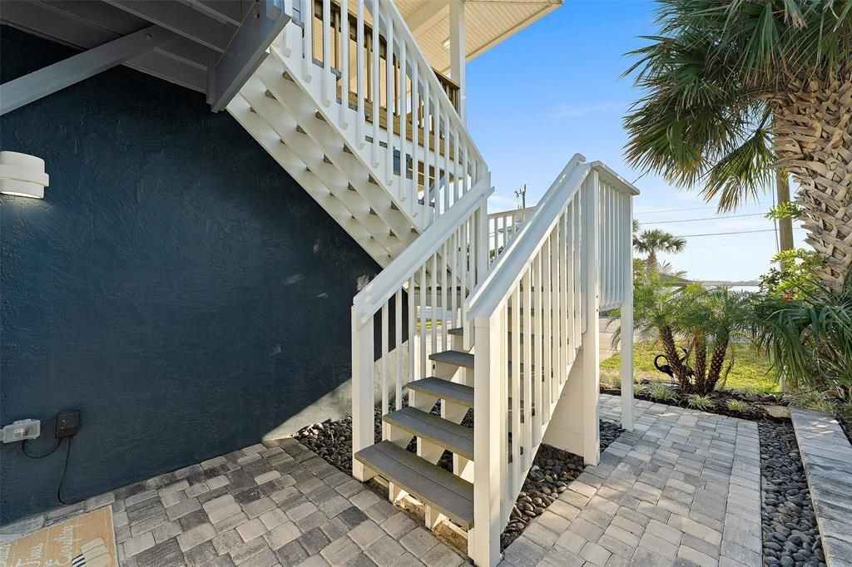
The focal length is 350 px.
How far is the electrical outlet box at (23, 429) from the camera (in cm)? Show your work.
Opposite edges: (0, 434), (41, 427)
Physical size ≈ 22.0 cm
Apparent size = sqrt((41 - 0)^2 + (434 - 427)^2) = 42 px
Distance = focal length * physical size / apparent size = 350 * 22.0 / 42 = 183.3 cm
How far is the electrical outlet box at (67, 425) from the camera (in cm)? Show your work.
Opposite edges: (68, 410), (68, 438)
Physical size ≈ 15.9 cm
Apparent size = 438 - 410 = 28 px
Distance = focal length * physical size / apparent size = 350 * 15.9 / 28 = 198.8 cm
